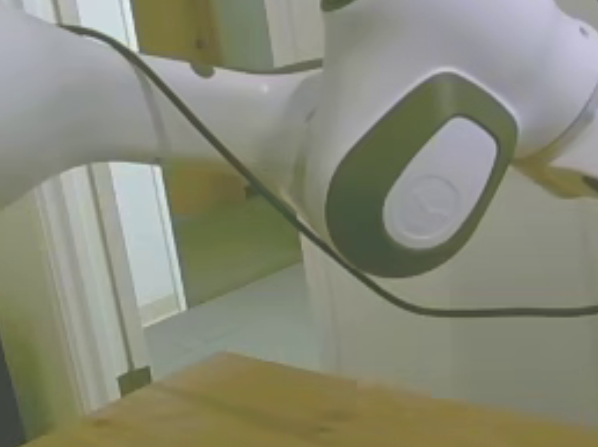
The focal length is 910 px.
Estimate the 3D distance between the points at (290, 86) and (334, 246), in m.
0.124
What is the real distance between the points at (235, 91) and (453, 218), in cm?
15.9
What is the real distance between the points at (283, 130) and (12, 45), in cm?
17.3
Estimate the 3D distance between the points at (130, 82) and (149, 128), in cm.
2.9
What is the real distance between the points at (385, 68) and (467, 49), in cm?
4.1
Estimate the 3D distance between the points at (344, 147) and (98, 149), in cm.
13.9
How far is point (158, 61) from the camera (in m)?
0.509
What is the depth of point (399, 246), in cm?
45.5
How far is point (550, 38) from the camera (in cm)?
45.8
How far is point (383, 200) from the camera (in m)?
0.440
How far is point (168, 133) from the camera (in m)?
0.515
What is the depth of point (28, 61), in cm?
39.2
